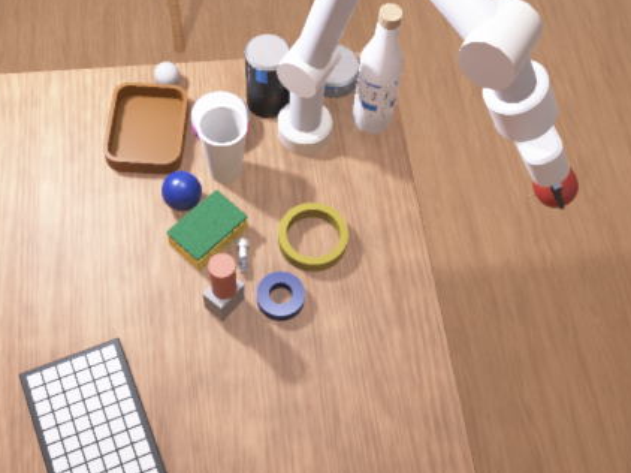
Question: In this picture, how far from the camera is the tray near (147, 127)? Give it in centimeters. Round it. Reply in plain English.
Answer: In camera coordinates, the tray near (147, 127) has a depth of 127 centimetres.

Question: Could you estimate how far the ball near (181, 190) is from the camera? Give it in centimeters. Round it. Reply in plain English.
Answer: The ball near (181, 190) is at a depth of 117 centimetres.

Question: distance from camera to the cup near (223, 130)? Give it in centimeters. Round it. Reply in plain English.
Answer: The cup near (223, 130) has a depth from the camera of 121 centimetres.

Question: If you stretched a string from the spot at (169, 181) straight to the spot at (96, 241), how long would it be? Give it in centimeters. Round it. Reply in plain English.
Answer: From the spot at (169, 181) to the spot at (96, 241) it is 13 centimetres.

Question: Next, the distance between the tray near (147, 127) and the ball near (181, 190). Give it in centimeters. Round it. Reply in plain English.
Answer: The tray near (147, 127) and the ball near (181, 190) sit about 16 centimetres from each other.

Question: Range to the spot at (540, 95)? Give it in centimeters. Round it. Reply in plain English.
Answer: In this image, the depth of the spot at (540, 95) is roughly 87 centimetres.

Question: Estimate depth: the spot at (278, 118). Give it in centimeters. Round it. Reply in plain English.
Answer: Seen from the camera, the spot at (278, 118) lies at a depth of 126 centimetres.

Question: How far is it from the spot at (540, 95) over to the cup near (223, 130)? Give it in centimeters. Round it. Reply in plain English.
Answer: The actual distance between the spot at (540, 95) and the cup near (223, 130) is close to 49 centimetres.

